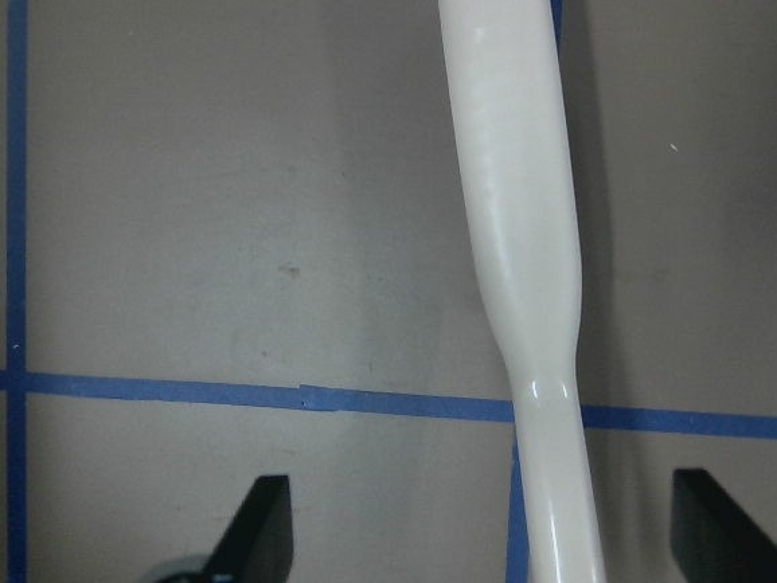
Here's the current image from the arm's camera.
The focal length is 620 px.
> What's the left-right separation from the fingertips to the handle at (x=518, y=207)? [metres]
Right 0.016 m.
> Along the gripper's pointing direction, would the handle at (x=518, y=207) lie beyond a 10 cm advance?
No.
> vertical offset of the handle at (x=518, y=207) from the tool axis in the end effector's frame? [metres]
Up 0.071 m.
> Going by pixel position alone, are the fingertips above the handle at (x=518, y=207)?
No.
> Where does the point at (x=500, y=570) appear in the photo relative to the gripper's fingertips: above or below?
Below.
